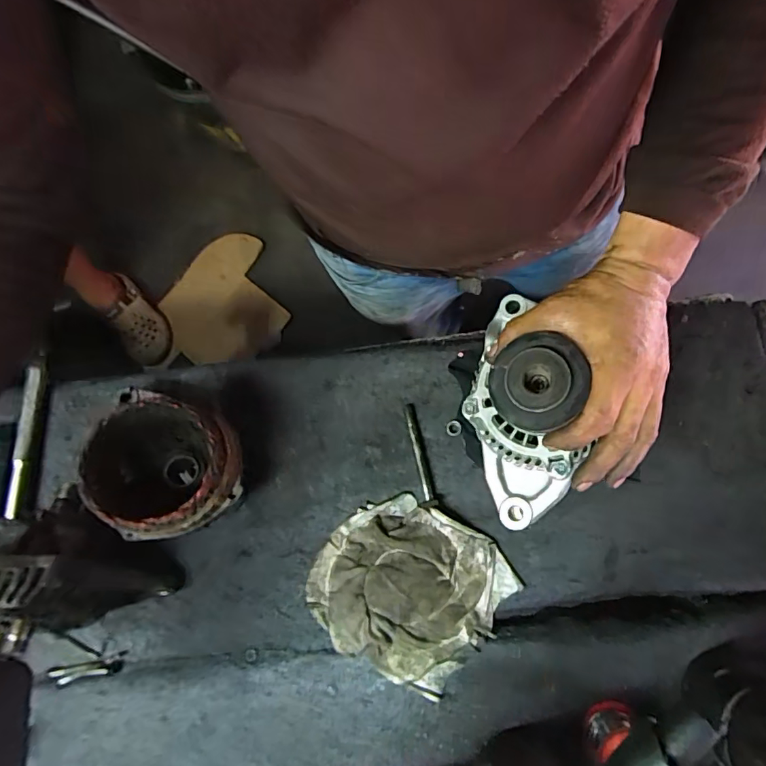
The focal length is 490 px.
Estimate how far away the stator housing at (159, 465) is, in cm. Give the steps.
Opposite edges: (78, 465), (243, 465)
Actual size: about 14.7 cm
Size in pixels = 243 - 78 = 165 px
Depth = focal length * actual size / size in pixels = 490 * 14.7 / 165 = 43.7 cm
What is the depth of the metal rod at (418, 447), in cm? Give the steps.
Opposite edges: (408, 402), (432, 504)
Actual size: about 10.4 cm
Size in pixels = sqrt((432 - 408)^2 + (504 - 402)^2) = 105 px
Depth = focal length * actual size / size in pixels = 490 * 10.4 / 105 = 48.5 cm
